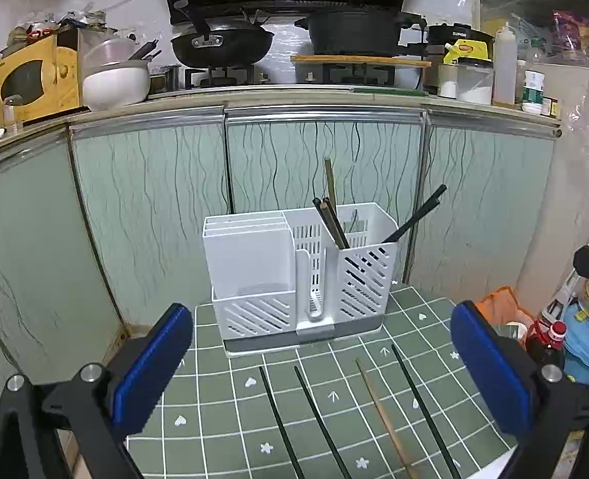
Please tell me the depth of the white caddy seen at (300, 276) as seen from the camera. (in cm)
38.5
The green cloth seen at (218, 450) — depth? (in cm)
29.4
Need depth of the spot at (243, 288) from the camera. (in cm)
39.3
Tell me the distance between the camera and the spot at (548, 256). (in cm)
70.4
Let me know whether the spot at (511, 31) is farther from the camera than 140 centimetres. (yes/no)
No
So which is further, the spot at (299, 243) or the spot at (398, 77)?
spot at (398, 77)
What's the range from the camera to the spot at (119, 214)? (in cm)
75.0
